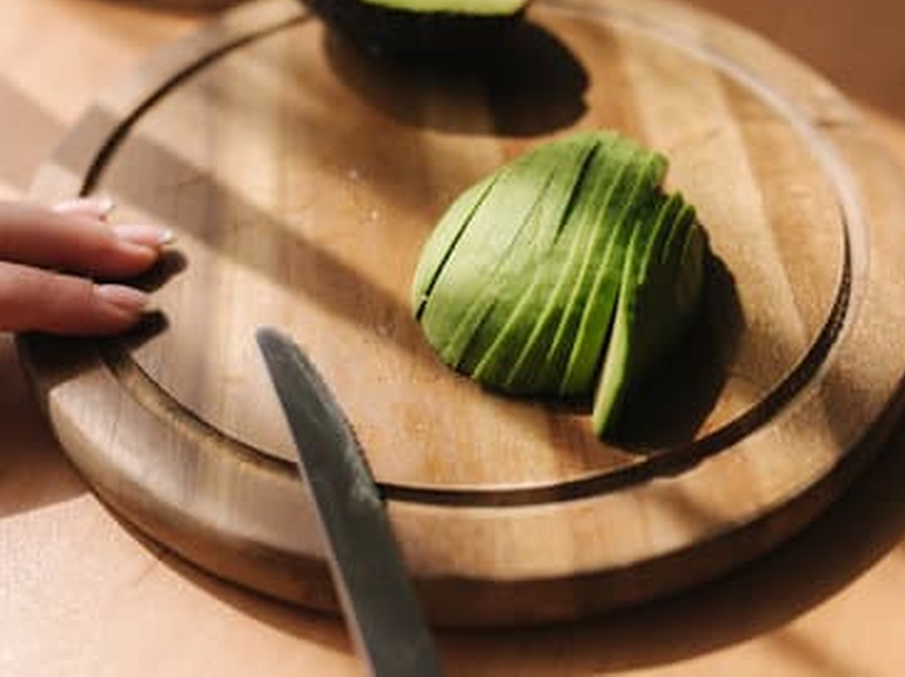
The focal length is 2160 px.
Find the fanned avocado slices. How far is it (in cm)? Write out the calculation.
Location: (565, 275)
Edges: (433, 347), (686, 203)
Span in the image = √((686 - 433)² + (347 - 203)²) = 291 px
True span ≈ 7.8 cm
Distance from the camera = focal length × true span / span in the image = 2160 × 7.8 / 291 = 57.9 cm
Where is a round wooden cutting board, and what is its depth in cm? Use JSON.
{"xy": [446, 448], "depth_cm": 56.8}
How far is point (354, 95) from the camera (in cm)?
69.4
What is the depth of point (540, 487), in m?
0.556
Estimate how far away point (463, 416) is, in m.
0.576
